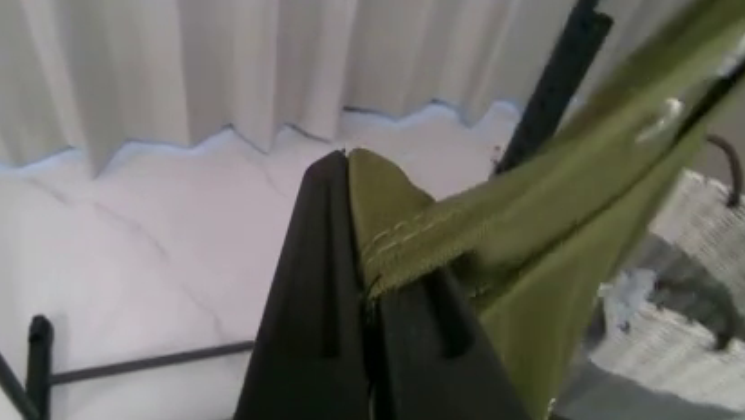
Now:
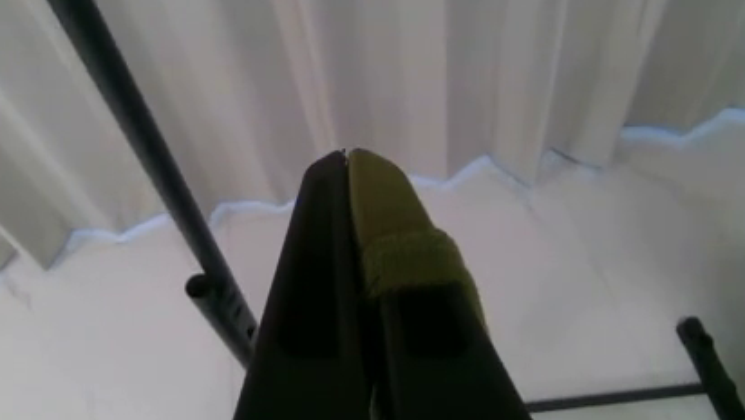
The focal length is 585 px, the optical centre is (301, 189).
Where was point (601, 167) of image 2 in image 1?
[331, 145]
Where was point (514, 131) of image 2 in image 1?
[251, 102]
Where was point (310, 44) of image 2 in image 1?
out of view
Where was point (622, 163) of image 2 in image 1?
[349, 143]
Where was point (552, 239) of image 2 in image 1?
[284, 203]
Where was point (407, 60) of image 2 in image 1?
[143, 14]
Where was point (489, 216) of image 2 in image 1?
[229, 183]
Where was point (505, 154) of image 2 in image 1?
[246, 128]
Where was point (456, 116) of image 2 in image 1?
[195, 80]
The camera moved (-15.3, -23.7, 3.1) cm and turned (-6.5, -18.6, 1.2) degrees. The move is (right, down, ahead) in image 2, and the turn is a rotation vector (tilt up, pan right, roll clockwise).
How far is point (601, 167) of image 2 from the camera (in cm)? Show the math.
In image 1: (331, 145)
Lens distortion: small
Corrected for the turn = (331, 145) rotated by (6.5, 18.6, -1.2) degrees = (532, 68)
Shift in y = 68 - 167 = -99 px
Pixels from centre = 68 - 189 = -121 px
Depth = (focal length * move down - pixels from centre * move ahead) / shift = (585 * (-23.7) - (-121) * 3.1) / (-99) = (-13864.5 - (-375.1)) / (-99) = -13489.4 / (-99) = 136.3 cm
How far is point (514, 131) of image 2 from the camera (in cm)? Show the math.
In image 1: (251, 102)
Lens distortion: small
Corrected for the turn = (251, 102) rotated by (6.5, 18.6, -1.2) degrees = (442, 28)
Shift in y = 28 - 131 = -103 px
Pixels from centre = 28 - 189 = -161 px
Depth = (focal length * move down - pixels from centre * move ahead) / shift = (585 * (-23.7) - (-161) * 3.1) / (-103) = (-13864.5 - (-499.1)) / (-103) = -13365.4 / (-103) = 129.8 cm
